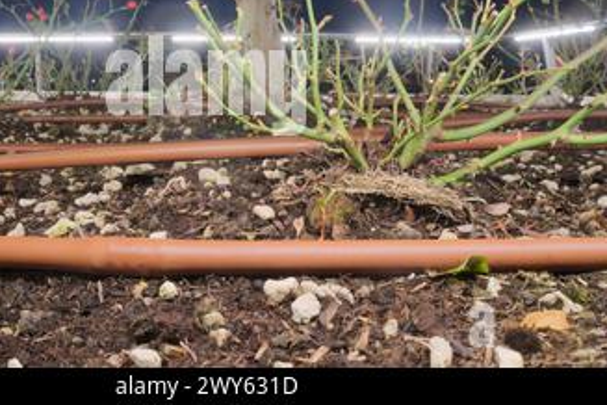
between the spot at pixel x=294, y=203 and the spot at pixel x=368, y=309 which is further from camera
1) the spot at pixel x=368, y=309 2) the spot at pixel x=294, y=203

2)

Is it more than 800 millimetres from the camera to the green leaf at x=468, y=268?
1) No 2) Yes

1)

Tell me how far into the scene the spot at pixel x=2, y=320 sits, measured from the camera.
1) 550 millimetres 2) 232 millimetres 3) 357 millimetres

1)

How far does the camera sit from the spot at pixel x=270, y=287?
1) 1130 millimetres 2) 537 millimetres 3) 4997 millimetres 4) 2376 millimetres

2)

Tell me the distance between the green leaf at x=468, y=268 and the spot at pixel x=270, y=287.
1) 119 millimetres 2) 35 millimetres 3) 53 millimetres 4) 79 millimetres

1)

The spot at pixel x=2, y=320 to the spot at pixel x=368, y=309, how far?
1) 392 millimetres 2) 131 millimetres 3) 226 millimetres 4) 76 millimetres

3)

